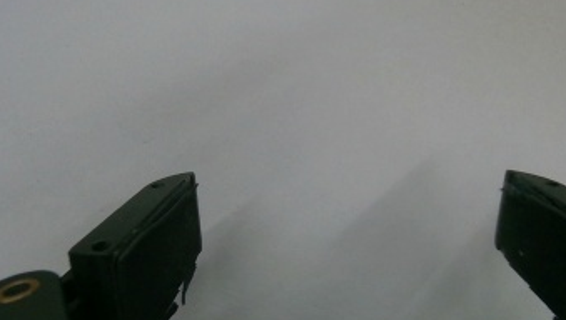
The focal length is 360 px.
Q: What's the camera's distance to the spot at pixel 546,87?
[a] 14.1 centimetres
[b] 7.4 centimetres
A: a
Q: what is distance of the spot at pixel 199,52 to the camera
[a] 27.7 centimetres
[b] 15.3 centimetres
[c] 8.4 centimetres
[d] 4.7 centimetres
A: b
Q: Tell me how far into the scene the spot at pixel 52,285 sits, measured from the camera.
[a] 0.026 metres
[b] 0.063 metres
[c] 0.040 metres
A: b
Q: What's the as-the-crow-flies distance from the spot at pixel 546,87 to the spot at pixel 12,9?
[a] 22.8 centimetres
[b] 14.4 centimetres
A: a
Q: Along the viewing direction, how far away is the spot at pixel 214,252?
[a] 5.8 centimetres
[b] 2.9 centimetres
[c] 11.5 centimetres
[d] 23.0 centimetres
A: c
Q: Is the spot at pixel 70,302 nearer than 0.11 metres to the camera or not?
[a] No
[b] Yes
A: b
